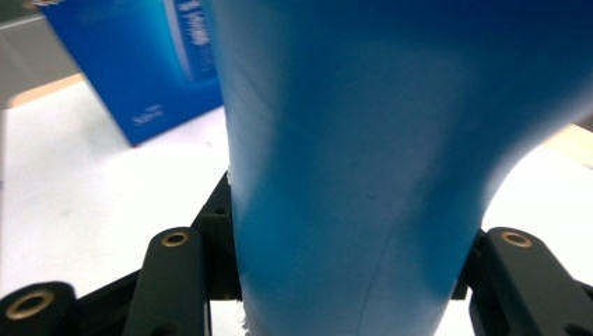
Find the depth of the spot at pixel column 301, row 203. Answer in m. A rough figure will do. 0.05 m
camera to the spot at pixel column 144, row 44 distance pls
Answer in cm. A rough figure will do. 31 cm
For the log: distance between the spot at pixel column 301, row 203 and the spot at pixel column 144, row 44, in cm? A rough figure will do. 33 cm
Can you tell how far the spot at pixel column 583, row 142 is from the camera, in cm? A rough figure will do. 32 cm
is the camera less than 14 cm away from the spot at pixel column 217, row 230 yep
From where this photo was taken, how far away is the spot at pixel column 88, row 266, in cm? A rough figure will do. 27 cm
